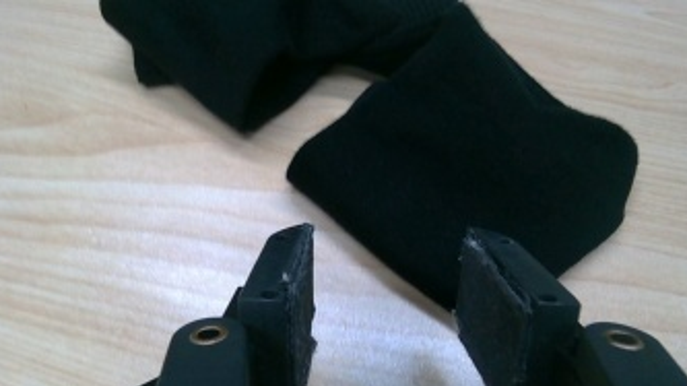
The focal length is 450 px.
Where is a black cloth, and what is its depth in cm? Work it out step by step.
Location: (454, 151)
Opposite edges: (374, 85), (578, 259)
Apparent span = √((578 - 374)² + (259 - 85)²) = 268 px
Real span ≈ 8.4 cm
Distance = focal length · real span / apparent span = 450 · 8.4 / 268 = 14.1 cm
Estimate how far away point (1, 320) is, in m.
0.125
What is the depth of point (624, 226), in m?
0.148
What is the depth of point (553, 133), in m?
0.141
